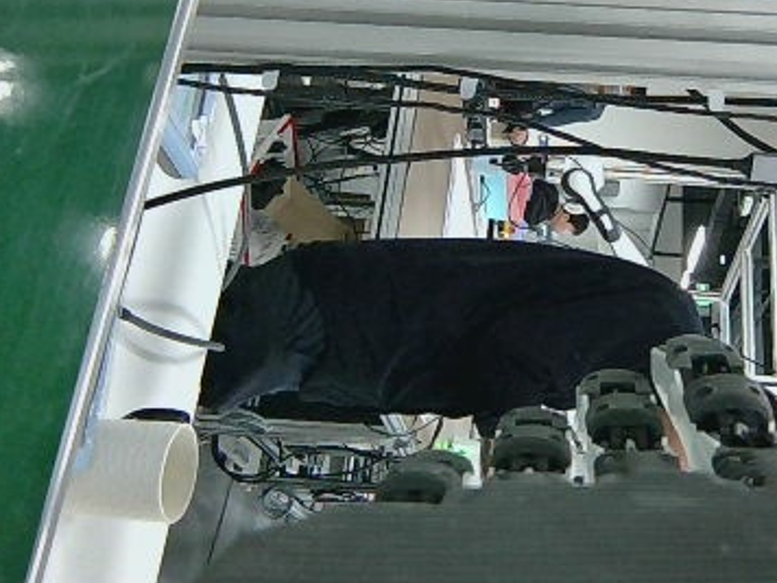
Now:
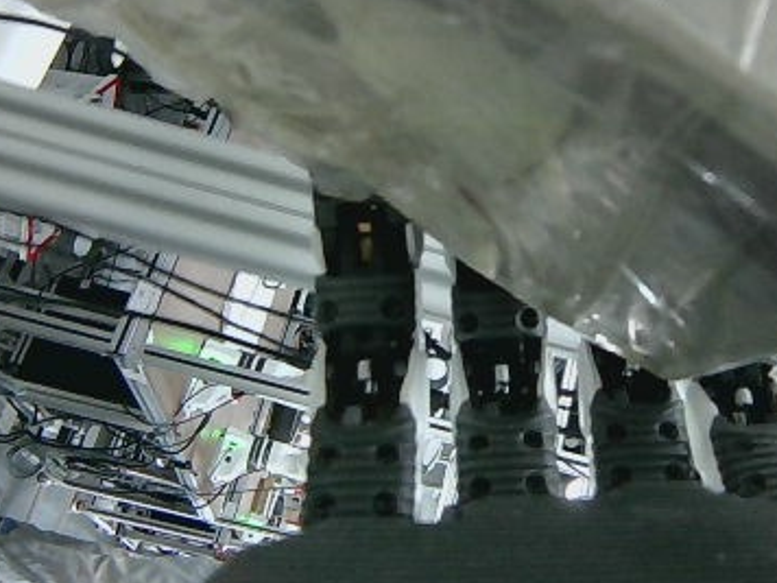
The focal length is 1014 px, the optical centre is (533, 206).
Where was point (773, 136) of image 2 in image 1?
out of view
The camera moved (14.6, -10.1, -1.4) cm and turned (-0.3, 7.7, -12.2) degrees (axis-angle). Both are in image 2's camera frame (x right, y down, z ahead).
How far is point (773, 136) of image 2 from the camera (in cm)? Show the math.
In image 1: out of view, so can't triangulate
Estimated depth: about 9.8 cm
